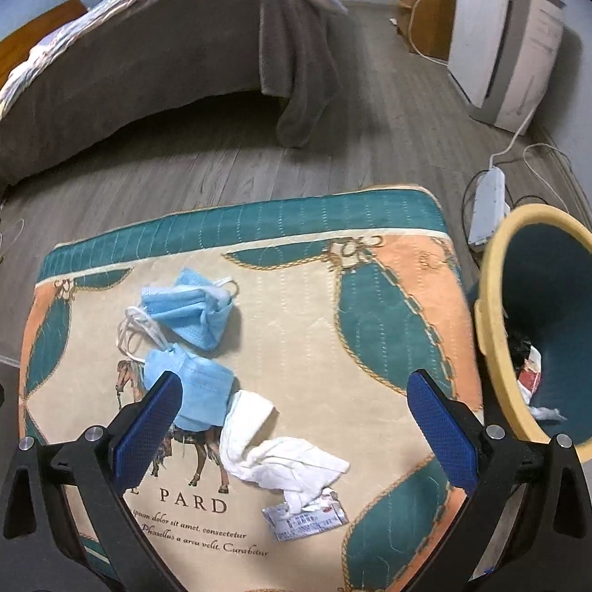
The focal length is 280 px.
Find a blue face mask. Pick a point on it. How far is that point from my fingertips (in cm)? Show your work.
Where the fingertips would meet: pixel (296, 375), depth ≈ 12.9 cm
Blue face mask: pixel (195, 307), depth ≈ 19.5 cm
Forward = object depth - fingertip depth = 19.5 - 12.9 = 6.6 cm
Right of the fingertips ≈ -7.3 cm
Down from the fingertips ≈ -3.0 cm
Straight-line distance = √(forward² + right² + down²) = √(6.6² + (-7.3)² + (-3.0)²) = 10.3 cm
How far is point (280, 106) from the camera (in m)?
0.554
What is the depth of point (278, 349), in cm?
21.0
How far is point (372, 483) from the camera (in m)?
0.160
